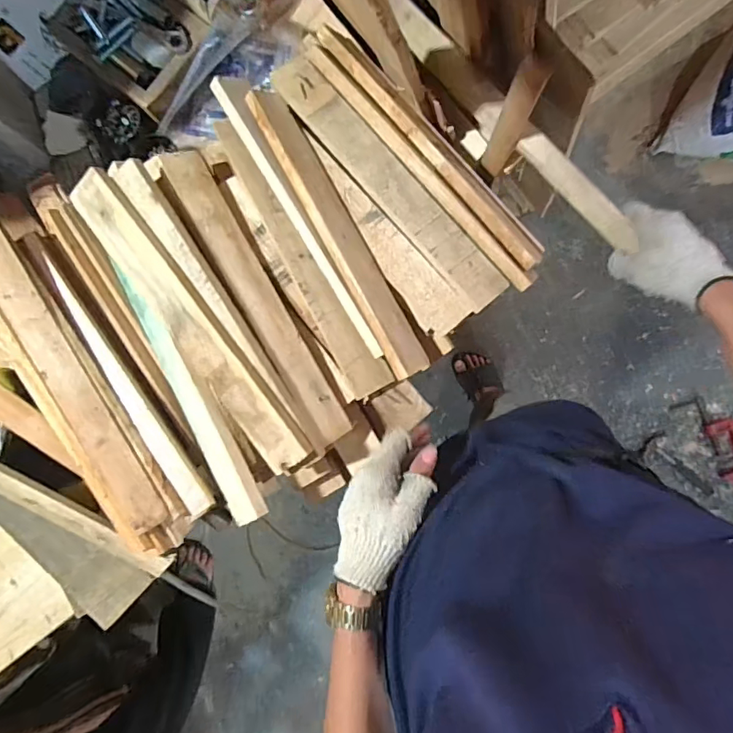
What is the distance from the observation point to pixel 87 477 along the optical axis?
1.721 ft

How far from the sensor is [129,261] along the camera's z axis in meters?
0.497

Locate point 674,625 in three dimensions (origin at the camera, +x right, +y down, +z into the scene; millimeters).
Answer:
(143, 119, 220)

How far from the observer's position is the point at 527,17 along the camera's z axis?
0.476 m

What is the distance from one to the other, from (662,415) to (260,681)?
4.364 feet

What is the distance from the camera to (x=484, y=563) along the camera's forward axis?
352mm

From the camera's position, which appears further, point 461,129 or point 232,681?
point 232,681

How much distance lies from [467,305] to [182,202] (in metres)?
0.336

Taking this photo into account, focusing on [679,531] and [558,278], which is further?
[558,278]

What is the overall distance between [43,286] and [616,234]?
63.6cm

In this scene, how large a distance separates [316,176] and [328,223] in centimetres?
6.0

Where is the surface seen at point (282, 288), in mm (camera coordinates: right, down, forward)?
(-98, -92, 561)

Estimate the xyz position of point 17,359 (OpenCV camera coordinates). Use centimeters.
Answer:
(-36.4, -0.8, 50.8)

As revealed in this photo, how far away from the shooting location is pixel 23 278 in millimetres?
506

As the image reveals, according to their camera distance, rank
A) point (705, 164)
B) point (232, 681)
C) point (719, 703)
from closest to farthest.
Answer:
point (719, 703) → point (705, 164) → point (232, 681)

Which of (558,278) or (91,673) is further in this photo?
(91,673)

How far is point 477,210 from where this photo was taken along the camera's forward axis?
20.91 inches

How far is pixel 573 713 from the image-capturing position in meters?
0.217

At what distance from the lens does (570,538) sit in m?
0.328

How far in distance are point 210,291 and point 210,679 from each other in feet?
4.319

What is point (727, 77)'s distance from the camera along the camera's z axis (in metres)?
1.124

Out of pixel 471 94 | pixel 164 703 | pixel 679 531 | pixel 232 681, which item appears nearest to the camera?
pixel 679 531

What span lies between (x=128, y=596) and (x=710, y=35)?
1835mm
